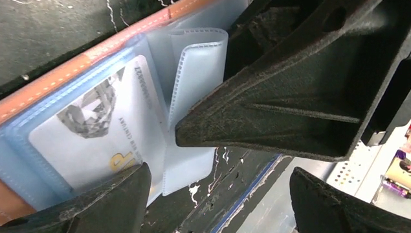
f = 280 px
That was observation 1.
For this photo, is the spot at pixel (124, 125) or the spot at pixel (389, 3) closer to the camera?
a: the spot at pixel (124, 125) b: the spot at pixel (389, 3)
b: the spot at pixel (389, 3)

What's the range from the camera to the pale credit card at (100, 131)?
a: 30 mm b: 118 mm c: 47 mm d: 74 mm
b: 118 mm

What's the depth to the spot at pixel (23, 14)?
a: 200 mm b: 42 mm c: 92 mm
c: 92 mm

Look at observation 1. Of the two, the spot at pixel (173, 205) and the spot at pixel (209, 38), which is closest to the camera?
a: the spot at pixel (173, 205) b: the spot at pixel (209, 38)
b: the spot at pixel (209, 38)

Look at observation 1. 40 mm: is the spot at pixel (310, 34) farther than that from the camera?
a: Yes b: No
a: Yes

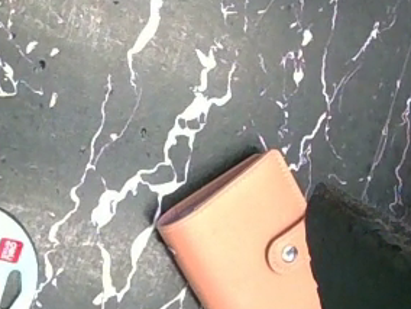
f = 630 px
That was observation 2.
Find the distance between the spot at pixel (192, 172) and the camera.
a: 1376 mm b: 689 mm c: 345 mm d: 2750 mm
c: 345 mm

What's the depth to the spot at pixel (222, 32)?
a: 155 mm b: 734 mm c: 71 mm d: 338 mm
d: 338 mm

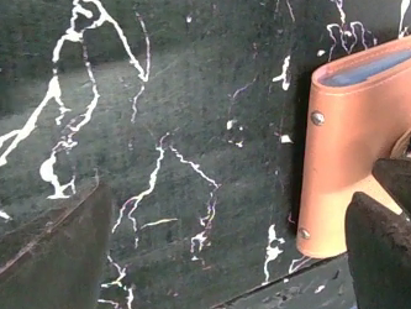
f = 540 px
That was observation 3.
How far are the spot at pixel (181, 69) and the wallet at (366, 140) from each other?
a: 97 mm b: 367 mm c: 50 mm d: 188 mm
a: 97 mm

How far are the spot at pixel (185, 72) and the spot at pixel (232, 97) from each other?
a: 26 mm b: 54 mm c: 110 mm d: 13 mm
a: 26 mm

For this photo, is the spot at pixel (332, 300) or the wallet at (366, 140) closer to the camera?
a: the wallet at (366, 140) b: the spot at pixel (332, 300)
a: the wallet at (366, 140)

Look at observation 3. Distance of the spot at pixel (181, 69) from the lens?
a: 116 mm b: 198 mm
b: 198 mm

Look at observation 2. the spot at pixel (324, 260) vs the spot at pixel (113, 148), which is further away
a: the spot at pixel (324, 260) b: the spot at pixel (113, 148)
b: the spot at pixel (113, 148)

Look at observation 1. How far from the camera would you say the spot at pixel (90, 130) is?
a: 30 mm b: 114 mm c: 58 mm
b: 114 mm

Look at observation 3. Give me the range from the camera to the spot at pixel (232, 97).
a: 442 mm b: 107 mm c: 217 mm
c: 217 mm

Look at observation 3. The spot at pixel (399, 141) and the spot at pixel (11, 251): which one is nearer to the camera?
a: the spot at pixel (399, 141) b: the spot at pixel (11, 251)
b: the spot at pixel (11, 251)

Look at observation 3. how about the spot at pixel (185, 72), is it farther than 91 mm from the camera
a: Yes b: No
a: Yes

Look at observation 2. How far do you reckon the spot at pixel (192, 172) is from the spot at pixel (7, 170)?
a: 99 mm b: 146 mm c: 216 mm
a: 99 mm

